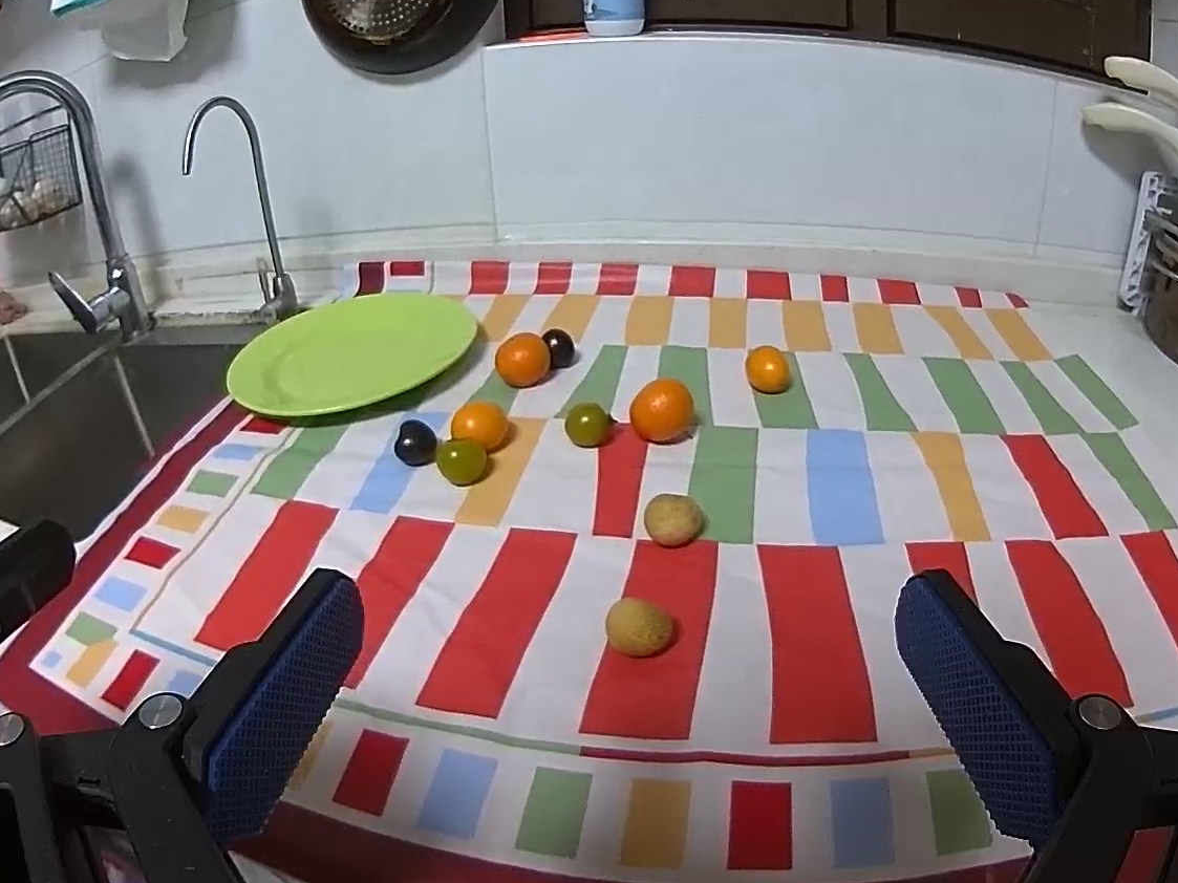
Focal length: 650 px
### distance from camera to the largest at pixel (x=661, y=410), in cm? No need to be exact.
39 centimetres.

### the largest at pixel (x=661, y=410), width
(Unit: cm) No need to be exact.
About 4 centimetres, judging by the image.

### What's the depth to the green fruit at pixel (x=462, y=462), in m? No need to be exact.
About 0.37 metres from the camera.

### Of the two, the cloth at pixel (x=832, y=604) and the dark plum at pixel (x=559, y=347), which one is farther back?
The dark plum is further away.

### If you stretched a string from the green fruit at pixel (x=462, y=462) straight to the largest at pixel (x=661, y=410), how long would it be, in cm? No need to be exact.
Close to 12 centimetres.

